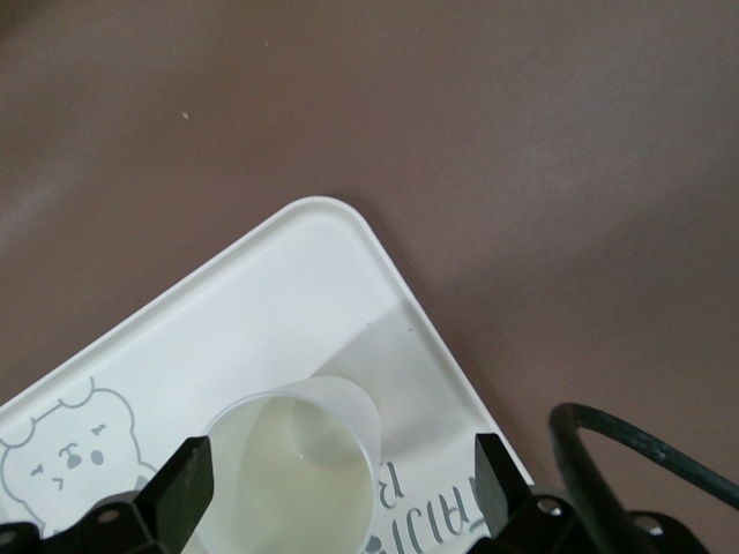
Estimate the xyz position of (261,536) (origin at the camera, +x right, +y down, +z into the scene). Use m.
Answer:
(-0.045, 0.105, 0.181)

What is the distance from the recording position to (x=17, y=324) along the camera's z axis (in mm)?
284

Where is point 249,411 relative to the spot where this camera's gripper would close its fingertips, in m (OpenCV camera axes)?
(-0.049, 0.005, 0.054)

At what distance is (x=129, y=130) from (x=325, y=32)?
134mm

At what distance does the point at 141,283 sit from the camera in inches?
10.71

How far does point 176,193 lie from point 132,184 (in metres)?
0.030

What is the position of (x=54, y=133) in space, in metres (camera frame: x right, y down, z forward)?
(-0.202, -0.093, 0.281)

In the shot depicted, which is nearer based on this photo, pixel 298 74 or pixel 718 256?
pixel 718 256

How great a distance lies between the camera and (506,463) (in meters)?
0.126

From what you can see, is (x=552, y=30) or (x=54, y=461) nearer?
(x=552, y=30)

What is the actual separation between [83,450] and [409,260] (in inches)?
9.23

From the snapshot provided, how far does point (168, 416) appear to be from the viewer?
0.877 feet

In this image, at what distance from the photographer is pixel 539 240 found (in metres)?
0.238

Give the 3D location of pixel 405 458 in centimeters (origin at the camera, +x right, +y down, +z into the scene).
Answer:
(1.9, 9.9, 24.5)

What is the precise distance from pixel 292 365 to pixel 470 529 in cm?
13.1

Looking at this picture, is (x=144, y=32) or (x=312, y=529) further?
(x=144, y=32)

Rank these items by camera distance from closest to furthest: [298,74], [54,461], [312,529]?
1. [312,529]
2. [298,74]
3. [54,461]

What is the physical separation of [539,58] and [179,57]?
0.210 m

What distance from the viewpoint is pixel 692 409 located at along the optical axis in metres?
0.226

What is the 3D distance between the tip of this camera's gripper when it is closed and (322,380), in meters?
0.081

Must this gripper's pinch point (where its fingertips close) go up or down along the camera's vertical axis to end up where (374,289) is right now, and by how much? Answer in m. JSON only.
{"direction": "up", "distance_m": 0.054}

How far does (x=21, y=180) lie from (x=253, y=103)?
0.162m

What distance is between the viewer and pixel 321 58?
25.7cm

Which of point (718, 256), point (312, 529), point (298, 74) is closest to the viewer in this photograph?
point (312, 529)

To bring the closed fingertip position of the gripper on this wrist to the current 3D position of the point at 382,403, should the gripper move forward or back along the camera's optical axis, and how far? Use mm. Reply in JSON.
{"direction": "forward", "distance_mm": 83}

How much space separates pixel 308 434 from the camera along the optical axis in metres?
0.245

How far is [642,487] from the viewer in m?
0.229
